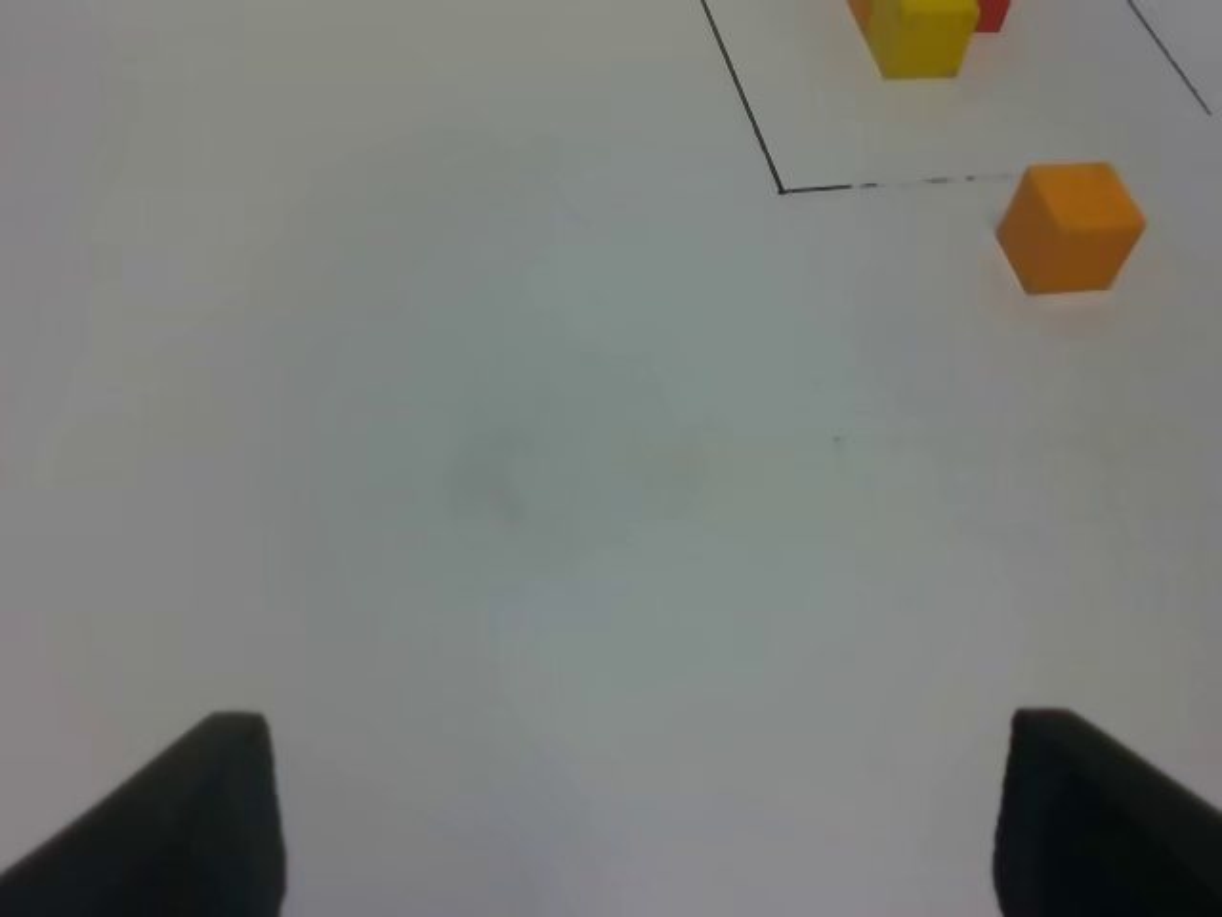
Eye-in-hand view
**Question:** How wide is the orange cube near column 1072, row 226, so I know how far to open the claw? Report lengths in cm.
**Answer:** The orange cube near column 1072, row 226: about 6.2cm.

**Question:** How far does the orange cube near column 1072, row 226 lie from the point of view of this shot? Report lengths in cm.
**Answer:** 48.3cm or so.

